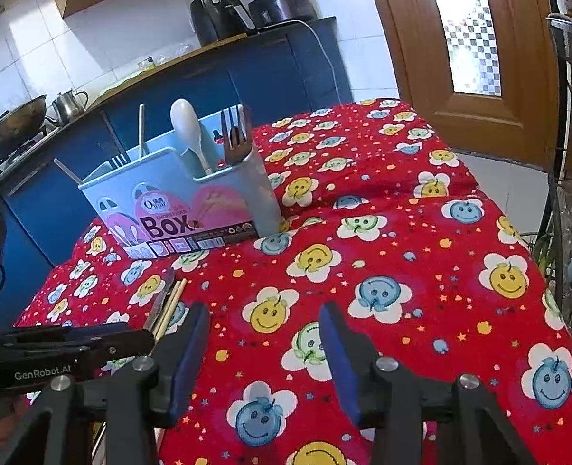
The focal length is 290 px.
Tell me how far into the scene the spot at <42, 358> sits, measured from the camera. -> 94 millimeters
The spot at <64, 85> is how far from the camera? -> 863 millimeters
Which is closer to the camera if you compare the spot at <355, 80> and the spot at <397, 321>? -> the spot at <397, 321>
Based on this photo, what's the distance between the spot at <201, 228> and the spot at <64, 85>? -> 1226 millimeters
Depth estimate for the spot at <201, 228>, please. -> 262 millimeters
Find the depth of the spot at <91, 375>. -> 116 millimeters
